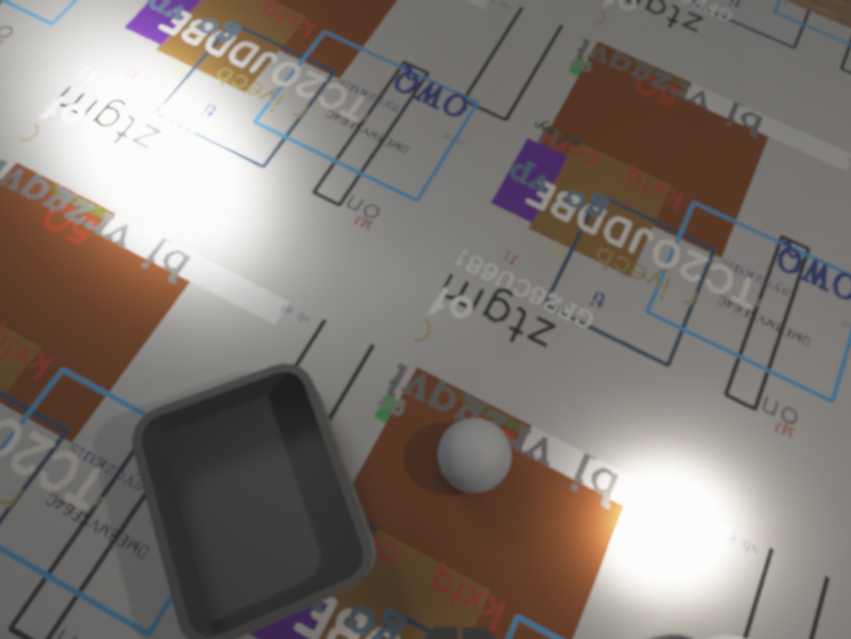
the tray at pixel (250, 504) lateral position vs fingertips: 11 cm to the left
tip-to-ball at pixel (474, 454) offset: 1 cm to the right, 1 cm up, 16 cm forward
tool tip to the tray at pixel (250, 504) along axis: 18 cm
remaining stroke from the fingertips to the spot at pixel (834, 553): 20 cm
